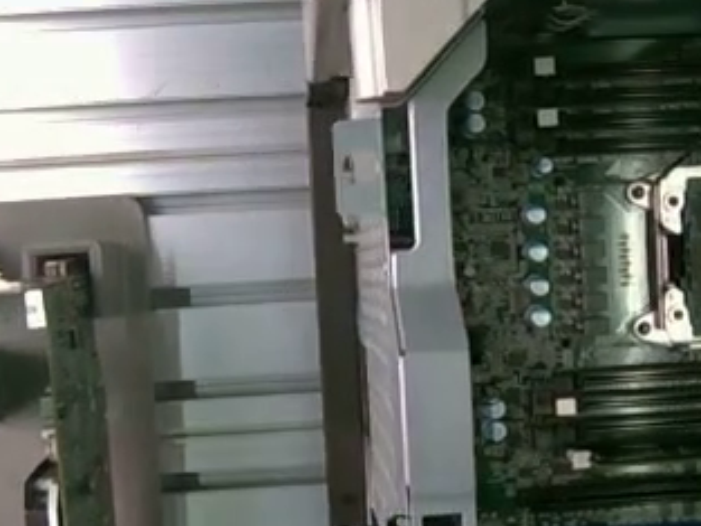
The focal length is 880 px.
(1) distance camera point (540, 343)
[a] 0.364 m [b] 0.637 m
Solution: [a] 0.364 m
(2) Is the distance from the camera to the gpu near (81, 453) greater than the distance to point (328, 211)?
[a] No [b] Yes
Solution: [a] No
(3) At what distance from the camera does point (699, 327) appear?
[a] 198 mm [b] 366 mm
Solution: [b] 366 mm
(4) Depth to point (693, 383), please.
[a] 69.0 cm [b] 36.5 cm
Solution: [b] 36.5 cm
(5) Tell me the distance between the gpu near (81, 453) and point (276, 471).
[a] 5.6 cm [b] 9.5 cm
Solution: [b] 9.5 cm
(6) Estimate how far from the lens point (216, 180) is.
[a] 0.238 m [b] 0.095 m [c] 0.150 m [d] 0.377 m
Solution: [d] 0.377 m
